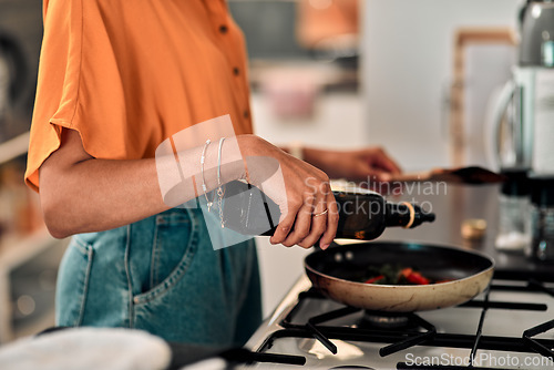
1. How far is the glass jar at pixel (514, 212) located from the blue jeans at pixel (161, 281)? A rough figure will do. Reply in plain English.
About 0.6m.
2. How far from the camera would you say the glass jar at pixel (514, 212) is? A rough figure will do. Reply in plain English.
The depth is 1.6m.
